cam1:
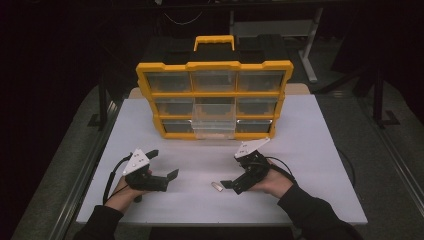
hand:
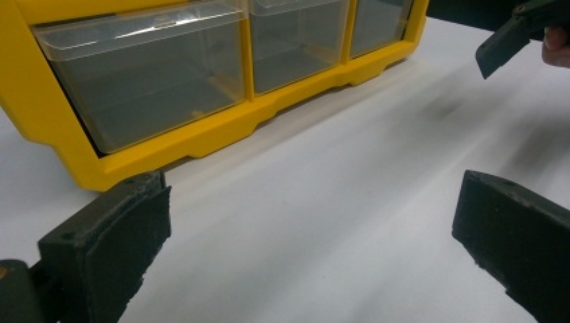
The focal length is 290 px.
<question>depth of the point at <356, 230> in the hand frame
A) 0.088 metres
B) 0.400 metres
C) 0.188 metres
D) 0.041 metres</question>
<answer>C</answer>
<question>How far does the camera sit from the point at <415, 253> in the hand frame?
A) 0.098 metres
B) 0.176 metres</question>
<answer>B</answer>
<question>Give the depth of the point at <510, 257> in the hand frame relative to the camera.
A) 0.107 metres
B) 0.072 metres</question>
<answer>B</answer>
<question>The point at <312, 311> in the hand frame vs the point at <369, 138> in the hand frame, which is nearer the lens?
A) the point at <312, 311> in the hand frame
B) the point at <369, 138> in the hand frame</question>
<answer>A</answer>
